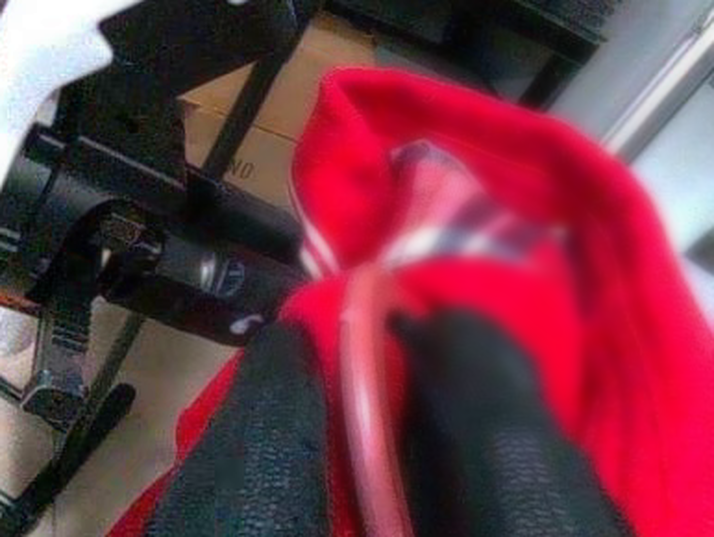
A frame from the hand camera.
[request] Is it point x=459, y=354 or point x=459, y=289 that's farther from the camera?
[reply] point x=459, y=289
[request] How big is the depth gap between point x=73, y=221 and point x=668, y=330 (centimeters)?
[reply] 3 centimeters
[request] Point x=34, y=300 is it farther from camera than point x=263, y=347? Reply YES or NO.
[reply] YES
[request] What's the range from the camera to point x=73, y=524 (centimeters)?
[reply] 91 centimeters
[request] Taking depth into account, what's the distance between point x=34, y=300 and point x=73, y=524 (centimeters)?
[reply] 86 centimeters
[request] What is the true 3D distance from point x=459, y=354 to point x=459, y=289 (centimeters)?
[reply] 5 centimeters
